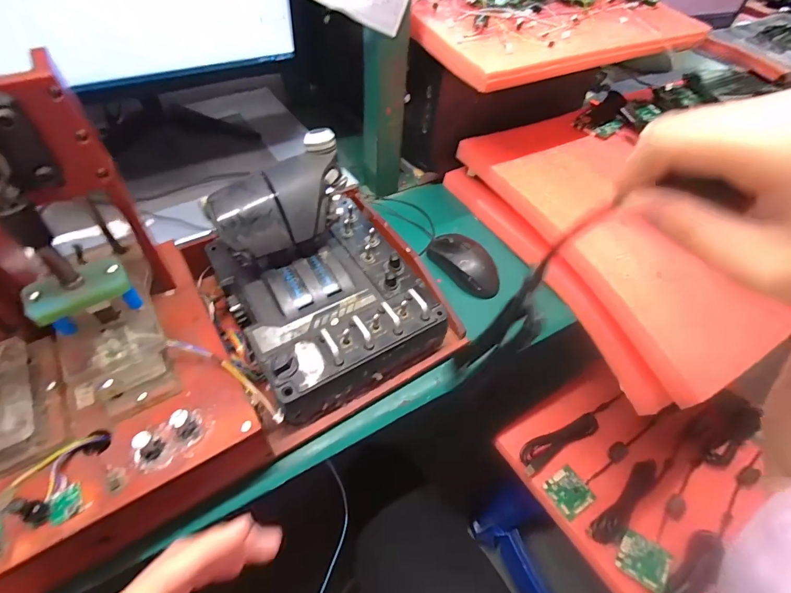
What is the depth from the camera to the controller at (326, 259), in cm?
41.7
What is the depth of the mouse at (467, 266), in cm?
53.0
